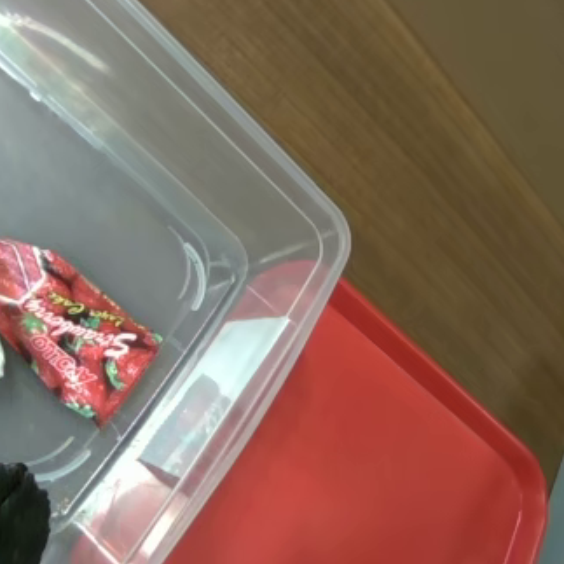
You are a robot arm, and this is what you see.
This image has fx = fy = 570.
Prompt: Along the gripper's axis, how far is the red wrapper at (x=89, y=350) ahead of the jaws? Roughly is fine.
Response: approx. 163 mm

Prompt: How far laterally do the gripper fingers have to travel to be aligned with the red wrapper at (x=89, y=350)? Roughly is fine.
Response: left by 110 mm

